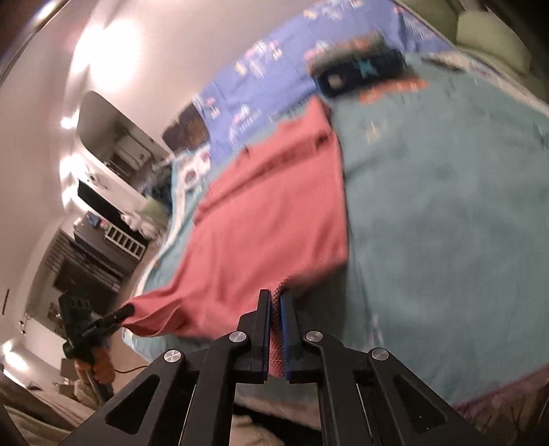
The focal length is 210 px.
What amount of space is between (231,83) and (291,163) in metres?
1.217

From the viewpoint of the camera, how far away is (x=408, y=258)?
13.2 centimetres

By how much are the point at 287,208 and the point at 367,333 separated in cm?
17.1

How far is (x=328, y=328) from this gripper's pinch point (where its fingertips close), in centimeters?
5.0

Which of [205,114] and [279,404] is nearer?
[279,404]

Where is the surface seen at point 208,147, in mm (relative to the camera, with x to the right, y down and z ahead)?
(-448, -628, 1259)

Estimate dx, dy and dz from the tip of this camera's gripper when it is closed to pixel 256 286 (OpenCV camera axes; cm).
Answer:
(-2.1, 1.1, 8.6)

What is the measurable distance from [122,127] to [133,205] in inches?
66.15

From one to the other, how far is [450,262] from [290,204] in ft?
0.608

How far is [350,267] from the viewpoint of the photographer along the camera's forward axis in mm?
162

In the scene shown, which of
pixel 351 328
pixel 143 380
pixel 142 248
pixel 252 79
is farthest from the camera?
pixel 142 248

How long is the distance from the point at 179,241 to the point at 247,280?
81.6 cm

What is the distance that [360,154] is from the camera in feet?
0.740

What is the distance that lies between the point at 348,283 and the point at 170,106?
195.0 centimetres

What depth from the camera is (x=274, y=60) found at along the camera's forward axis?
0.866 meters

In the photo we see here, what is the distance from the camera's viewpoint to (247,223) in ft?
0.959

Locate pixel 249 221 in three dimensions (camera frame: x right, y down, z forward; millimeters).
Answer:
(-36, -27, 291)

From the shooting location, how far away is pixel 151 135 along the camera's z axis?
5.343 ft

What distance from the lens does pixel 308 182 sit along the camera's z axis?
0.824ft

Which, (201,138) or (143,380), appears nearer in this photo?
(143,380)

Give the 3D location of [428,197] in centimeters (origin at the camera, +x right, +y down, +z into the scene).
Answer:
(12.7, -3.6, 14.0)

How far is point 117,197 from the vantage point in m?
2.603

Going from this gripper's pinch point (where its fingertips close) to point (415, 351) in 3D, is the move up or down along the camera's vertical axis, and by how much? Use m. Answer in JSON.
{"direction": "down", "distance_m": 0.031}

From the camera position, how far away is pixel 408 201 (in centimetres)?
15.3

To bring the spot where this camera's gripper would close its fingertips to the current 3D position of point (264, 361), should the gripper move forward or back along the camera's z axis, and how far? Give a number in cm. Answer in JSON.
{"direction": "back", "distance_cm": 6.1}

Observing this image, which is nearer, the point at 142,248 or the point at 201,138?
the point at 201,138

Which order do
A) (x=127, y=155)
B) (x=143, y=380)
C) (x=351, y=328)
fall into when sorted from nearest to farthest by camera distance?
(x=143, y=380)
(x=351, y=328)
(x=127, y=155)
